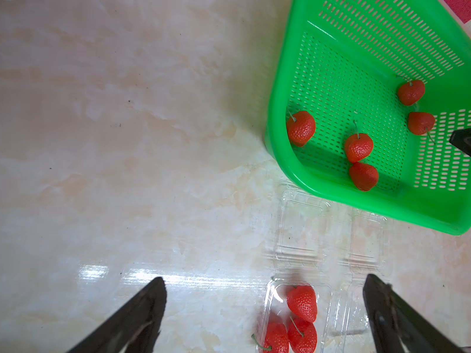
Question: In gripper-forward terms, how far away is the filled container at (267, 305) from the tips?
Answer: around 10.0 centimetres

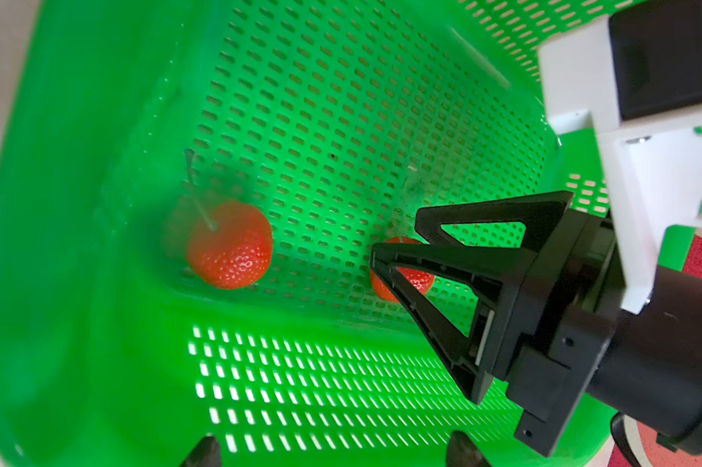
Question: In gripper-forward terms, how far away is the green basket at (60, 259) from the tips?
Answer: around 1.4 centimetres

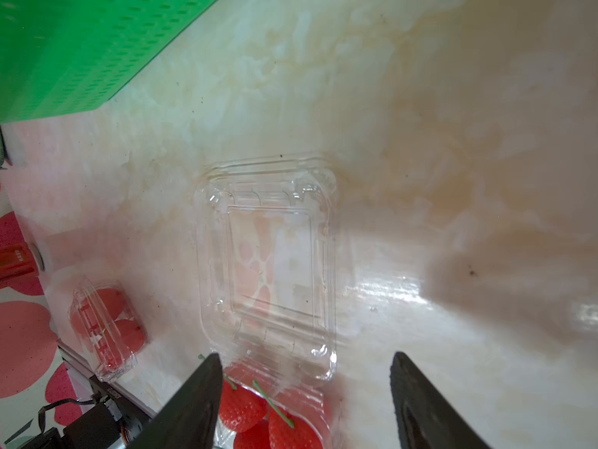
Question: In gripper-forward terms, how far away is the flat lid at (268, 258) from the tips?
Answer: around 7.4 centimetres

